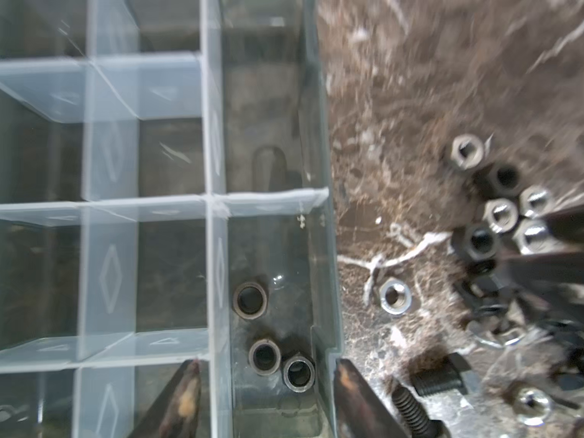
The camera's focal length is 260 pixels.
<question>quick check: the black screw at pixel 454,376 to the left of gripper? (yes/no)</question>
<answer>No.</answer>
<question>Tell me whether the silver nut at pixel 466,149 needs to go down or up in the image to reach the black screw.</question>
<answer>Down.</answer>
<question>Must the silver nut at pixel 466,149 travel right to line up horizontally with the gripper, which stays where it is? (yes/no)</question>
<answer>No.</answer>
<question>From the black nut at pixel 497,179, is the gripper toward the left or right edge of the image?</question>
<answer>Left.</answer>
